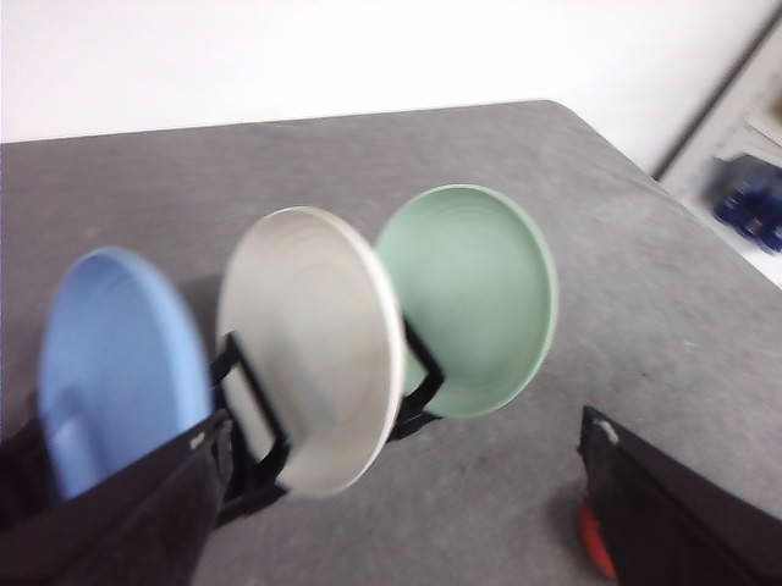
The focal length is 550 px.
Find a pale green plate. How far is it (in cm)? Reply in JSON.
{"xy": [468, 261], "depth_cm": 50.0}
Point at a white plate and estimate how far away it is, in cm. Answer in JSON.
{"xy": [308, 302], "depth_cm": 43.3}
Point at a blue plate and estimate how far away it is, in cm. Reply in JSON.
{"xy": [124, 379], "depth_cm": 37.2}
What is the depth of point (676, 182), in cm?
156.0
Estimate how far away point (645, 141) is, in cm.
142.2
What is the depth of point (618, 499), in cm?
10.7
